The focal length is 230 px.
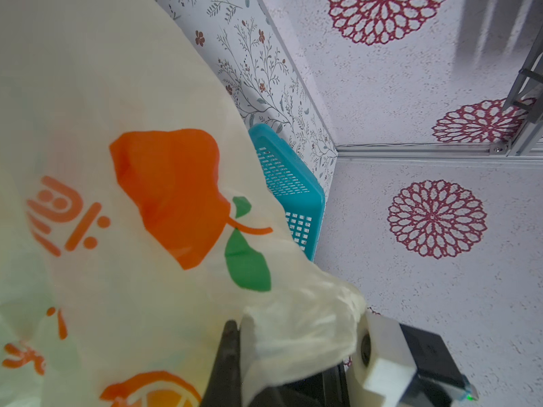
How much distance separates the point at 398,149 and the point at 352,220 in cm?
25.3

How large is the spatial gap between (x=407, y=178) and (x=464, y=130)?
17.4 cm

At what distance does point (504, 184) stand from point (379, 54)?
1.520 ft

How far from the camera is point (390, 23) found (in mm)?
417

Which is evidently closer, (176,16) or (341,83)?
(176,16)

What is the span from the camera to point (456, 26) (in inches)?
15.88

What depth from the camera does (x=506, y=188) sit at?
2.080 feet

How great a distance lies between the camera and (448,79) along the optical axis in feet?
1.628

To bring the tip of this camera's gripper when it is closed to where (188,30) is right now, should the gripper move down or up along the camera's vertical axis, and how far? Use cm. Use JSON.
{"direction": "up", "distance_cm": 24.4}

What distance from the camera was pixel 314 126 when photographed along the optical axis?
1.889ft

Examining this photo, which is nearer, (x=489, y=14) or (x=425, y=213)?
(x=489, y=14)

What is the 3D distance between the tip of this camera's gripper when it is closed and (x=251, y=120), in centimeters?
33.8

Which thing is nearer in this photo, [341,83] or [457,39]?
[457,39]

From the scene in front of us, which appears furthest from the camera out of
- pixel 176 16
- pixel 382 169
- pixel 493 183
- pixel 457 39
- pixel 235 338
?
pixel 382 169

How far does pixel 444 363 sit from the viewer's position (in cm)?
13.2

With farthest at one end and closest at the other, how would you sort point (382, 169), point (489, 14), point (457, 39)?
point (382, 169) → point (457, 39) → point (489, 14)

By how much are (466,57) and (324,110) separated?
0.875 feet

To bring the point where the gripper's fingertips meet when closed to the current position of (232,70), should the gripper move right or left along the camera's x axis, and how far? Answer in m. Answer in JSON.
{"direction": "left", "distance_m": 0.048}

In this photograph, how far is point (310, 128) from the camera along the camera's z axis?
0.556 meters

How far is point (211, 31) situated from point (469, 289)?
0.760 meters

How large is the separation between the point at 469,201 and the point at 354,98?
39.9cm

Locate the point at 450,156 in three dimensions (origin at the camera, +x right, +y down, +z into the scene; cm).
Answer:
(49.0, -12.2, 68.9)

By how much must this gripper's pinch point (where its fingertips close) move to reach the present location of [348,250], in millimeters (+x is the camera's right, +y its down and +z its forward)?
(255, 94, 680)

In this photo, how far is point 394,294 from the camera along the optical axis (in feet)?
2.230

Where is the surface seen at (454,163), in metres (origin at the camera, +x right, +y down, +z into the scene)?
(0.506, -0.105, 0.697)

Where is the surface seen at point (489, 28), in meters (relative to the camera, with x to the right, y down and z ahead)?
(0.338, -0.256, 0.397)

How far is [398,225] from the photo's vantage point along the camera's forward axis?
2.383 ft
